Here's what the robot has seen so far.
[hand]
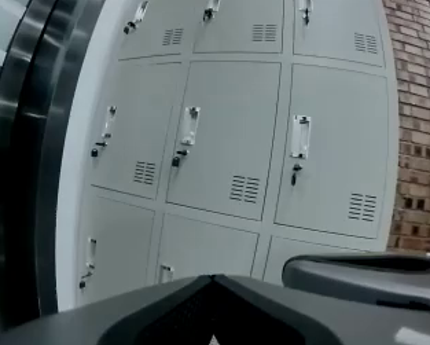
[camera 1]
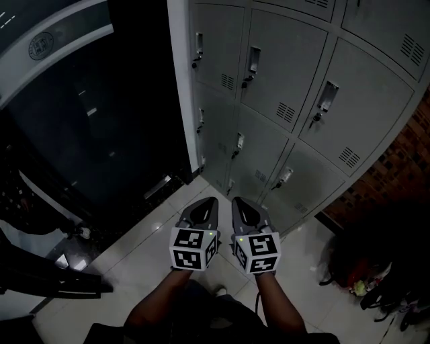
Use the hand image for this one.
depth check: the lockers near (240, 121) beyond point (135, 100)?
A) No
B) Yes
A
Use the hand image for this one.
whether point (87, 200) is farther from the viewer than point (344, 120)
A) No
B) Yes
B
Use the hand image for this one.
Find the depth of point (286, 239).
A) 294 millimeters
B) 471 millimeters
B
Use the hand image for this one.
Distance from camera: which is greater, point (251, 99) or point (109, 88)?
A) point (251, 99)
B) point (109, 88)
B
